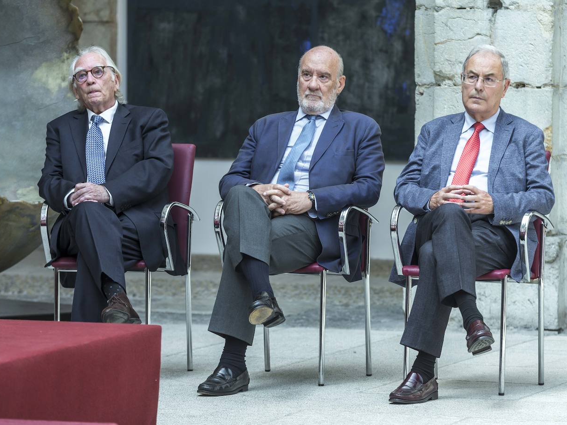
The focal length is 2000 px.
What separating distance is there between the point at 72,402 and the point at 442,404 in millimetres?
2094

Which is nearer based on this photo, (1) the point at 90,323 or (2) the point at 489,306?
(1) the point at 90,323

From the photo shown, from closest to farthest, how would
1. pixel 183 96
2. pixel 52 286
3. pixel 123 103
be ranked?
pixel 123 103 → pixel 52 286 → pixel 183 96

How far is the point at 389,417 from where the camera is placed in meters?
6.64

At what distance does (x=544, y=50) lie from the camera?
970 centimetres

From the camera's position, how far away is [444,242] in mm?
7079

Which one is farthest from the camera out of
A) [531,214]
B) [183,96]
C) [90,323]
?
[183,96]

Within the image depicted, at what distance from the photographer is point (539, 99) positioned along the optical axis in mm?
9755

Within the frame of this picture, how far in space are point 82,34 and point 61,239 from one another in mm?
8391

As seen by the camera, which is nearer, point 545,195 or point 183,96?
point 545,195

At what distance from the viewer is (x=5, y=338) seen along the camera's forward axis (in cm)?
554

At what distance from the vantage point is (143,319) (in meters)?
10.9

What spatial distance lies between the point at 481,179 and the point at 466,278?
843 millimetres

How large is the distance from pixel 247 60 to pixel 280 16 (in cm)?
54

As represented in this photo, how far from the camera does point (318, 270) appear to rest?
770cm

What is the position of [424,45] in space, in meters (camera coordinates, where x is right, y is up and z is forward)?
(0.72, 0.86, 10.26)

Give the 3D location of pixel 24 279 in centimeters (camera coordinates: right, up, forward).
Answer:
(-182, -47, 1410)

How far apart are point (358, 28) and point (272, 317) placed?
8218 mm

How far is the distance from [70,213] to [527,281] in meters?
1.80

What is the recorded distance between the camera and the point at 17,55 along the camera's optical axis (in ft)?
32.6

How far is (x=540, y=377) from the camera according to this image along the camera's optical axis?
300 inches

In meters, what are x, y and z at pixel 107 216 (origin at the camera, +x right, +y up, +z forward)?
(-0.69, -0.02, 7.83)

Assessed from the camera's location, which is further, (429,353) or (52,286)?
(52,286)
